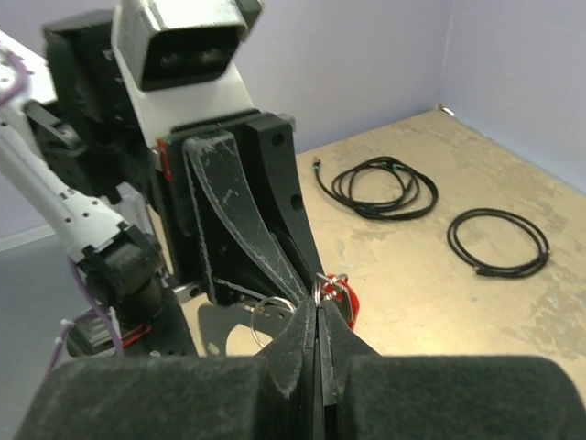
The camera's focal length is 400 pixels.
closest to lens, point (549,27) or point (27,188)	point (27,188)
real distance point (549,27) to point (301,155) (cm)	52
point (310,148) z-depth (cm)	90
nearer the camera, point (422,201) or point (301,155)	point (422,201)
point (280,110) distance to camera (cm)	81
